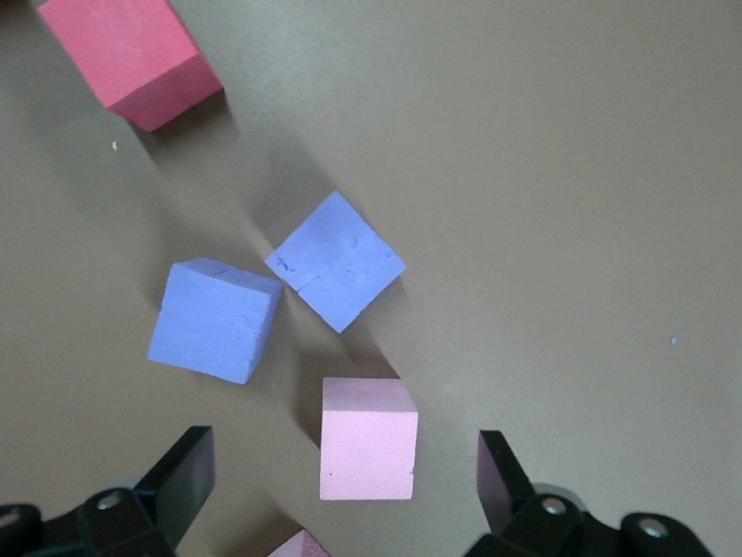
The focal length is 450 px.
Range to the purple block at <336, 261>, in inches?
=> Looks like 10.5 in.
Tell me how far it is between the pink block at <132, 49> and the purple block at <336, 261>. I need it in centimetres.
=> That's roughly 15.9 cm.
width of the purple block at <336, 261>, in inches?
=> Probably around 2.4 in.
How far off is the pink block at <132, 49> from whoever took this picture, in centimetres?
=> Looks like 24.0 cm.
